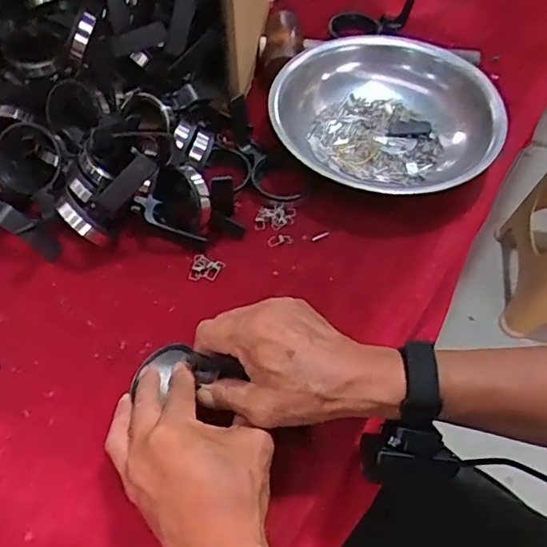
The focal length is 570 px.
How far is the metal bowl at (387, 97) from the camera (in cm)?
62.7
